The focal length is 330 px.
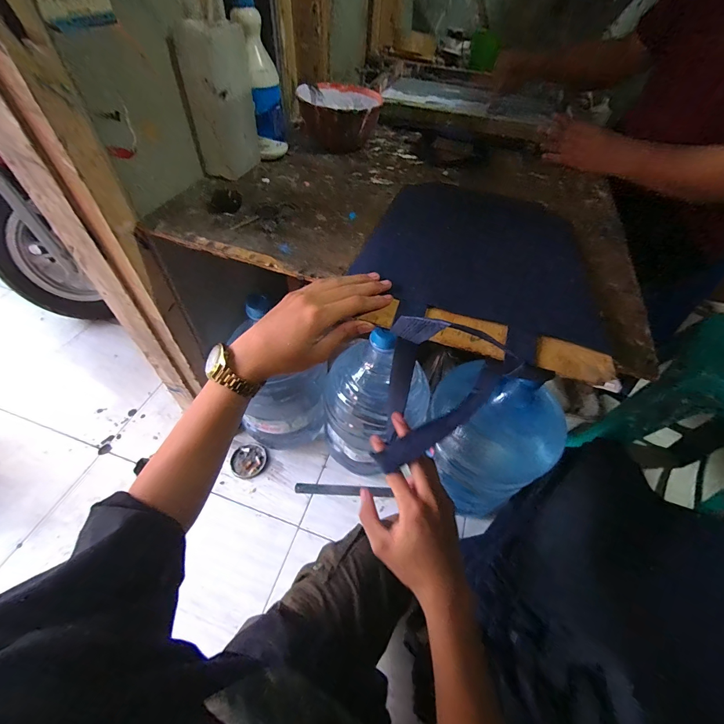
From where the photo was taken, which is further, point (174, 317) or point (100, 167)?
point (174, 317)

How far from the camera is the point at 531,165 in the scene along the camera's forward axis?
72.5cm

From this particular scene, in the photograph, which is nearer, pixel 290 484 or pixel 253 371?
pixel 253 371

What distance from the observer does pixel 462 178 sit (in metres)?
0.659

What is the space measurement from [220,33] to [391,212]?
0.334 meters

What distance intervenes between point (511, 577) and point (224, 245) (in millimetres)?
646

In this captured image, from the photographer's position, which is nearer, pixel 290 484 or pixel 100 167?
pixel 100 167

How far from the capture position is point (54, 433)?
39.62 inches

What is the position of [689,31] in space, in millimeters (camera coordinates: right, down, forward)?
(708, -714, 718)

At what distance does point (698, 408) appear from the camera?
2.073 ft

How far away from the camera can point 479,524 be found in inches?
32.84

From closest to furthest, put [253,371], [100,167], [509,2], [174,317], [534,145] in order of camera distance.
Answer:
[253,371] → [100,167] → [174,317] → [534,145] → [509,2]

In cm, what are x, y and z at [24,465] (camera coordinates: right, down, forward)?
(-88.1, 27.0, 86.8)

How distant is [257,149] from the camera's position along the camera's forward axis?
61.1 centimetres

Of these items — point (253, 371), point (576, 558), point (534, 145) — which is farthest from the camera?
point (534, 145)

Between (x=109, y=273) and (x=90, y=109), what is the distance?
9.04 inches

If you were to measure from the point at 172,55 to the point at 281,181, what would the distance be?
208 mm

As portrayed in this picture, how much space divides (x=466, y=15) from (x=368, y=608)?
2.299m

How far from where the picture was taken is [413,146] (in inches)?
29.25

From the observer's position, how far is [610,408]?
79.5 centimetres

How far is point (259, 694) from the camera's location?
0.896ft

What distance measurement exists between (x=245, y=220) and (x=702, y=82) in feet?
3.318

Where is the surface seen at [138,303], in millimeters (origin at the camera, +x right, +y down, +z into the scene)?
(-388, -101, 577)
